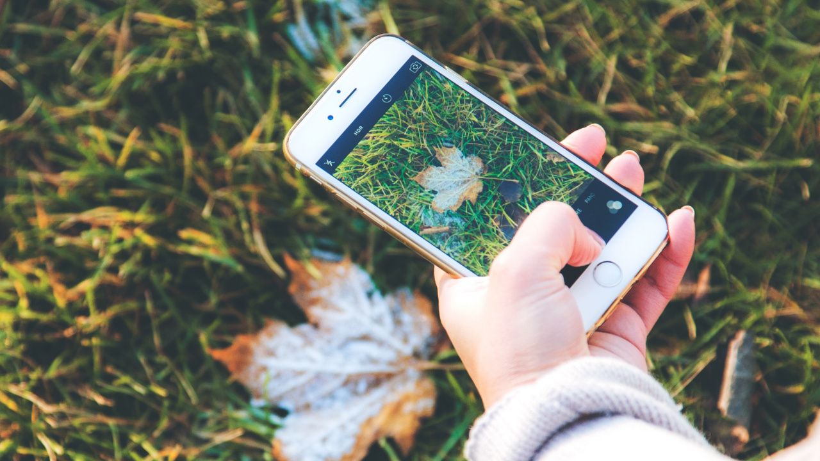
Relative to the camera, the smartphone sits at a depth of 9 inches.
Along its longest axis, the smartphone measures 5 inches.
